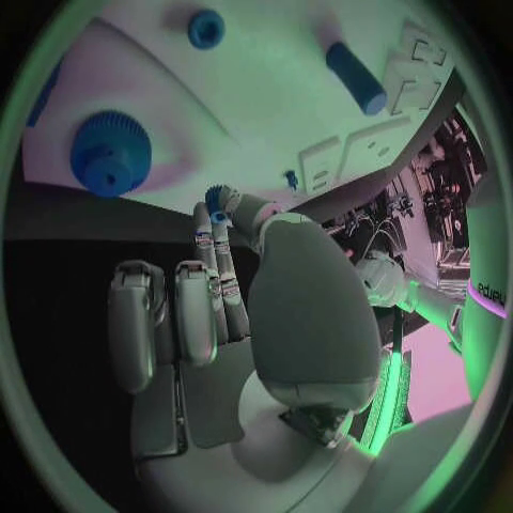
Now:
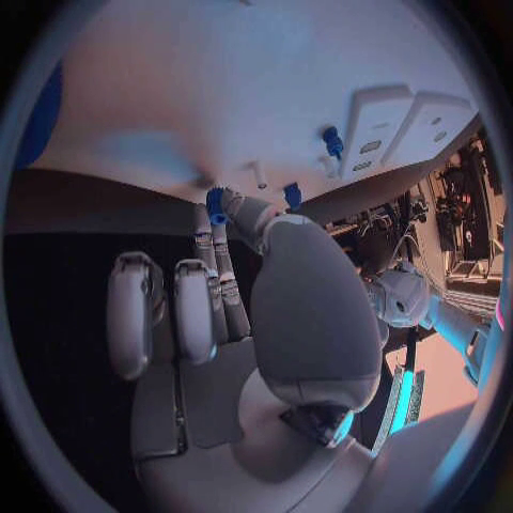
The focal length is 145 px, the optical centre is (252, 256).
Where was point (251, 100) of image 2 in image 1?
[242, 170]
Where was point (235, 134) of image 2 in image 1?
[234, 184]
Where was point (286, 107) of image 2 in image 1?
[260, 169]
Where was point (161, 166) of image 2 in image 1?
[192, 201]
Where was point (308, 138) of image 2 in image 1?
[276, 178]
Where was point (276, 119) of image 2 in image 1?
[255, 174]
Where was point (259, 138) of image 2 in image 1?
[247, 184]
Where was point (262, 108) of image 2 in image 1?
[247, 172]
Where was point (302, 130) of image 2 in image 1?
[271, 176]
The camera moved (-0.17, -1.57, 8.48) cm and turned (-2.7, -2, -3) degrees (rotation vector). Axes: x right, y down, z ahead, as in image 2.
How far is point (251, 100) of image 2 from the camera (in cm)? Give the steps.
In image 1: (242, 170)
Lens distortion: too large to triangulate
Depth ≈ 6.2 cm
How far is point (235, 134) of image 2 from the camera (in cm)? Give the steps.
In image 1: (234, 184)
Lens distortion: too large to triangulate
Depth ≈ 8.2 cm
